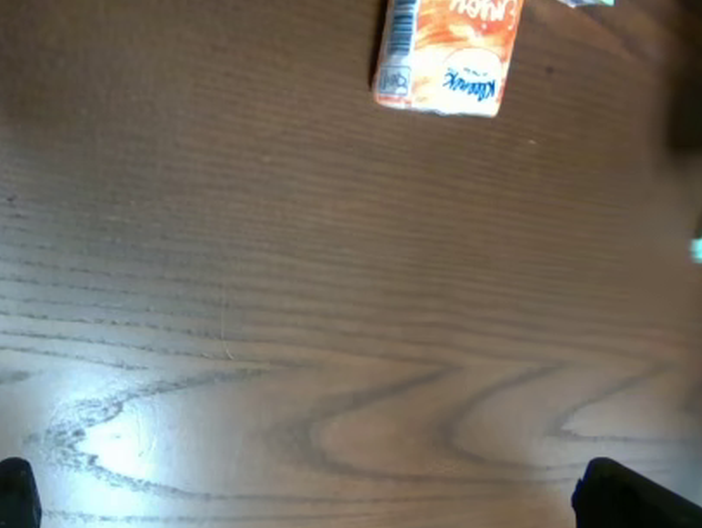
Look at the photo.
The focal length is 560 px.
1. 40 centimetres forward along the gripper axis — would that still leave it short of the orange box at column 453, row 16?
no
2. Determine the left-right offset of the orange box from the fingertips. Round it.
right: 6 centimetres
3. up or down, tool frame, gripper line to the orange box, how far
Round it.
up: 7 centimetres
